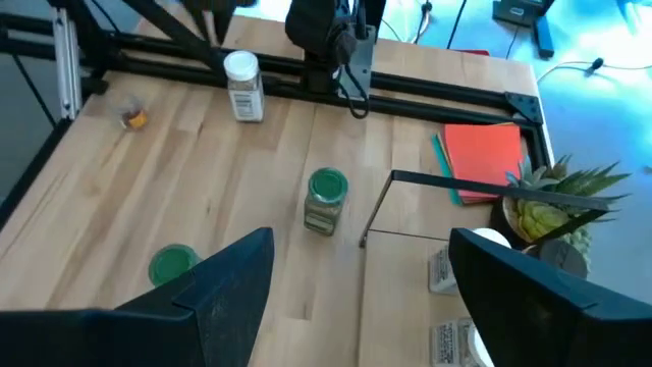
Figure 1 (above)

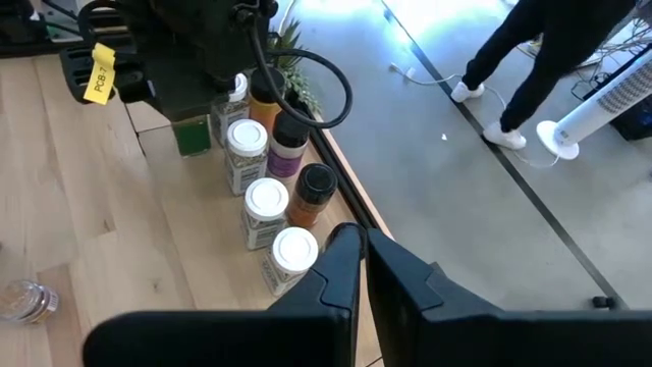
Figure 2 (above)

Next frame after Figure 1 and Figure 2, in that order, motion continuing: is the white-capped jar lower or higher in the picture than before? lower
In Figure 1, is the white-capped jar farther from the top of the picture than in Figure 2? no
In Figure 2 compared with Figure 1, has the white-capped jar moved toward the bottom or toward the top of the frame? toward the bottom
